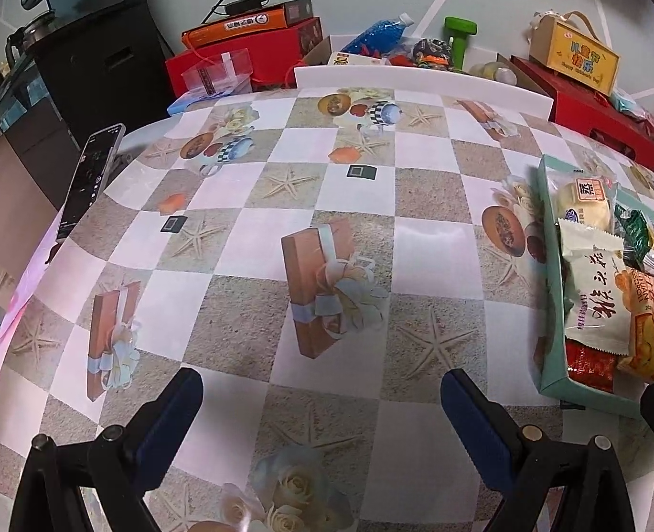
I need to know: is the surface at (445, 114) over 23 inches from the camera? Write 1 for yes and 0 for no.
0
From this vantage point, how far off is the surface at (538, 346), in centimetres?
Somewhere near 14.7 centimetres.
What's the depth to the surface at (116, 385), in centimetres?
I'd say 15.7 centimetres.
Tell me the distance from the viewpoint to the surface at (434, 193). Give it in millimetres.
Roughly 230 millimetres from the viewpoint.
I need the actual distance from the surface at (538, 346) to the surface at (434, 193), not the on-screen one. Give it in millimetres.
Around 145 millimetres.
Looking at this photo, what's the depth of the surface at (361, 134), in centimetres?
Roughly 29.1 centimetres from the viewpoint.
